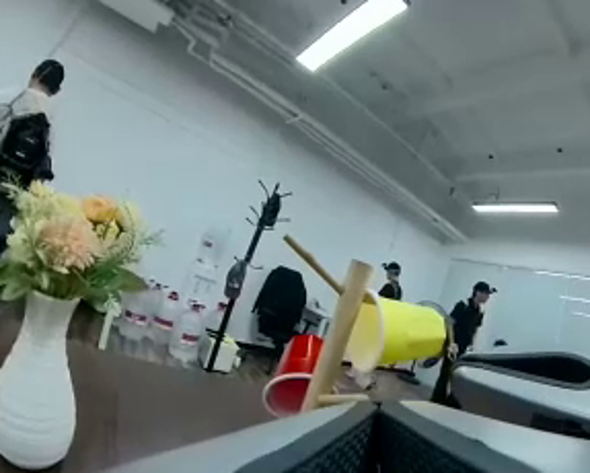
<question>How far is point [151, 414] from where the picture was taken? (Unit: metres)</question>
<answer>0.480 metres.</answer>
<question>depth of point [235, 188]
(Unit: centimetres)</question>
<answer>347.1 centimetres.</answer>
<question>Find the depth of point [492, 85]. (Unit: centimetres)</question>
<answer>264.8 centimetres.</answer>
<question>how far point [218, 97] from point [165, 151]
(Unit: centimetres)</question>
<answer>83.0 centimetres.</answer>
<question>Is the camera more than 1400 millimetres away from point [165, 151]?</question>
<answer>Yes.</answer>
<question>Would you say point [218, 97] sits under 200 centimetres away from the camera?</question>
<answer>No.</answer>
